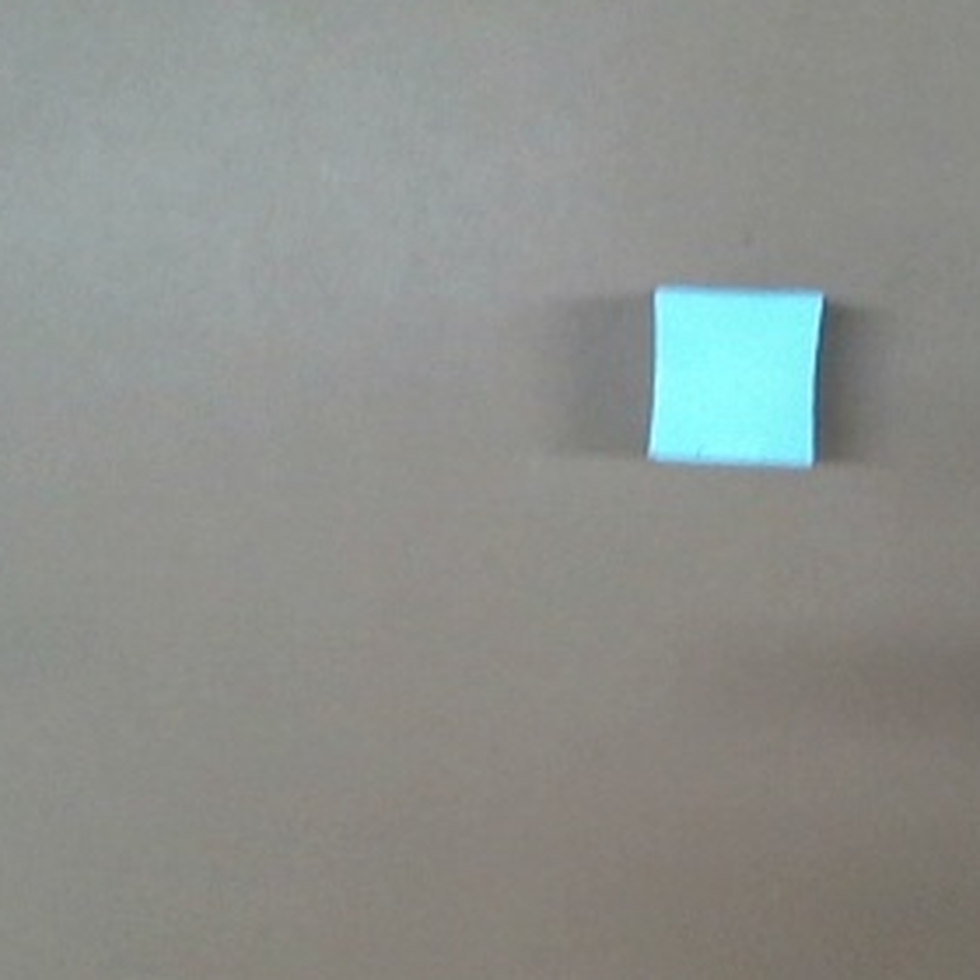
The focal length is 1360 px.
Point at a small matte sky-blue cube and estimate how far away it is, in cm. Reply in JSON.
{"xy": [736, 348], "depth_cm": 48.5}
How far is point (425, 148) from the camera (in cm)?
52.6
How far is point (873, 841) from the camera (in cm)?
57.5
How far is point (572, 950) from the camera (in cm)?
58.8
